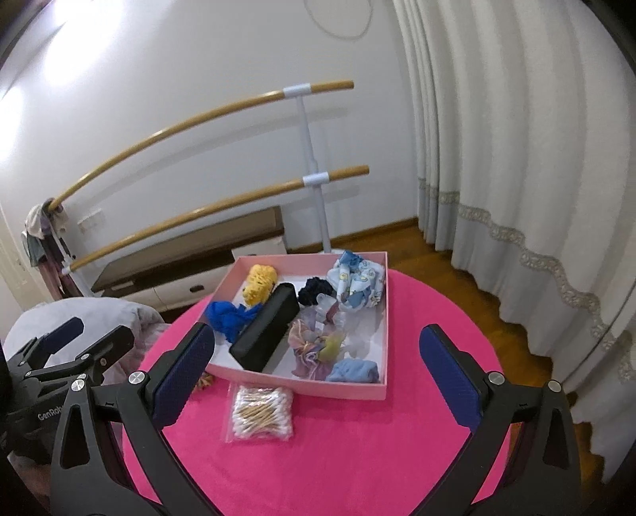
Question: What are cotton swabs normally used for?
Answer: They are used for cleaning small areas or applying makeup and ointment.

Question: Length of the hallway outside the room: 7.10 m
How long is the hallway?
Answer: The hallway is 7.10 m long.

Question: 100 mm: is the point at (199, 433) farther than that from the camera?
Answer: yes

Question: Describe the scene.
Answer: A round table with a bright pink cover holds a shallow pink box of scrunchies, small fabric items and a black case, with a clear bag of cotton swabs beside it. Behind it are a white wall with two wooden rails and a long pale curtain. Dark gripper jaws with blue pads reach in from the left and right.

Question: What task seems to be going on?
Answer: Sorting or tidying small accessories

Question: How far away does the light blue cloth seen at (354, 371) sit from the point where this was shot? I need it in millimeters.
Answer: roughly 238 mm

